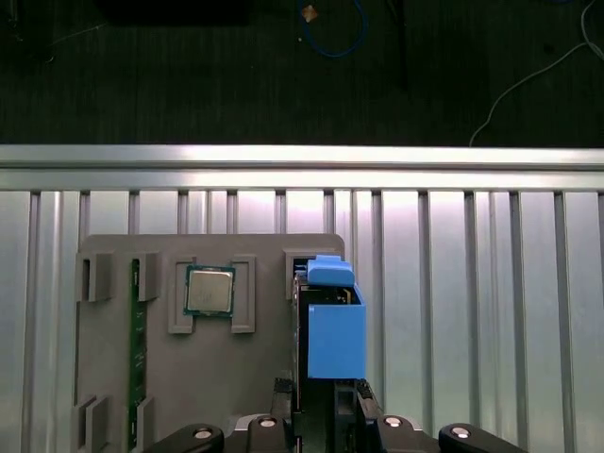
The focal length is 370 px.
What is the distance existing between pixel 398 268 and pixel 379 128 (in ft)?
2.966

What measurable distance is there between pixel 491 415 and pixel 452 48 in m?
1.167

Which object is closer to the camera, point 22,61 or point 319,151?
point 319,151

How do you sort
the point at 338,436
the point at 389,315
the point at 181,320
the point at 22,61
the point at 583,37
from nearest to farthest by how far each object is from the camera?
1. the point at 338,436
2. the point at 181,320
3. the point at 389,315
4. the point at 22,61
5. the point at 583,37

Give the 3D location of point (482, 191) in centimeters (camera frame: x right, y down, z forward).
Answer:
(15.3, -3.4, 31.4)

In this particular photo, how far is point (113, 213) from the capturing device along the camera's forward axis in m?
0.296

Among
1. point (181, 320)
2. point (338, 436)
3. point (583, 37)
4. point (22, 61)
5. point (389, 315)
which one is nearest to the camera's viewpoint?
point (338, 436)

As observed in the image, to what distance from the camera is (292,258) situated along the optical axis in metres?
0.284

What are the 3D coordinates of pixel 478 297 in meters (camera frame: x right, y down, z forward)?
(0.145, 0.055, 0.307)

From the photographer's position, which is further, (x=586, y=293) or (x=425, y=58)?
(x=425, y=58)

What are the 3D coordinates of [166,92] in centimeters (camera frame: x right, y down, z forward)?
(-40.4, -41.0, 110.3)

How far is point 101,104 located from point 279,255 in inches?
41.83

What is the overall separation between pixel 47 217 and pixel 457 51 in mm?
1239

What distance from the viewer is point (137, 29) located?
3.637 ft

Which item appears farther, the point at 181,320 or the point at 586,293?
the point at 586,293

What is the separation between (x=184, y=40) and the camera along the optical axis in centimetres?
111.4

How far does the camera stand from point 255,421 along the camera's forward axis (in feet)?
0.363

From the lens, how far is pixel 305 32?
1.134 meters

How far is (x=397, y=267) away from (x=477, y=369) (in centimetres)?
10.6

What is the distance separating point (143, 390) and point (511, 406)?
293mm

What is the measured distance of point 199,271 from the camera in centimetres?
27.9

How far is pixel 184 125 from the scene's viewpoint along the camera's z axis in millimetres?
1100

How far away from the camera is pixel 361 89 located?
1133mm
